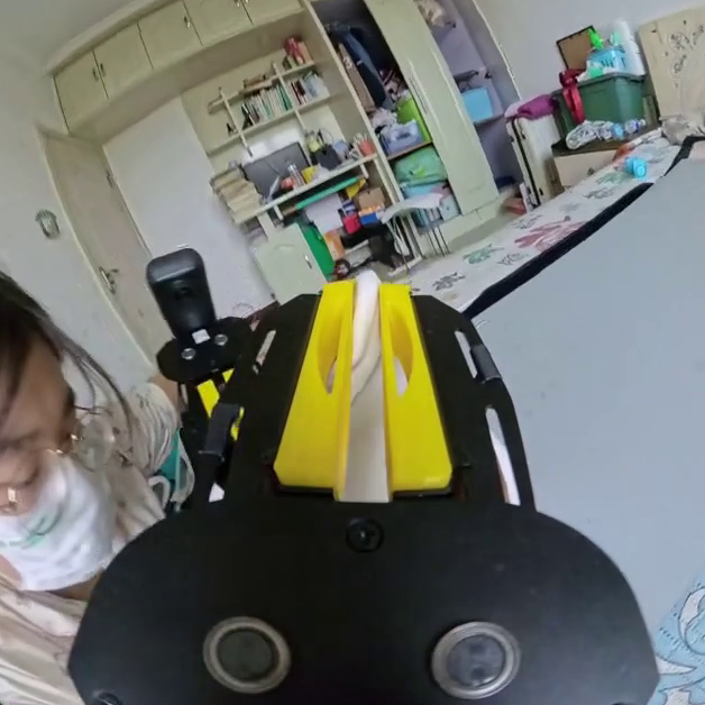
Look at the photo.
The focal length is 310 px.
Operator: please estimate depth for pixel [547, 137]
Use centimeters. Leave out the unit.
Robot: 195.6
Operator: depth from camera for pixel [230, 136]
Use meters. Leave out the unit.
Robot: 2.673
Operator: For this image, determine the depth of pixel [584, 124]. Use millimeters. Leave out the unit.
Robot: 1463
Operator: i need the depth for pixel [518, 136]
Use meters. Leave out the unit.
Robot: 2.126
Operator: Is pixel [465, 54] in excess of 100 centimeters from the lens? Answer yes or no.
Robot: yes
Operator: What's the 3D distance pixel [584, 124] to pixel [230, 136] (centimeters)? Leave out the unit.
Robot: 331.4
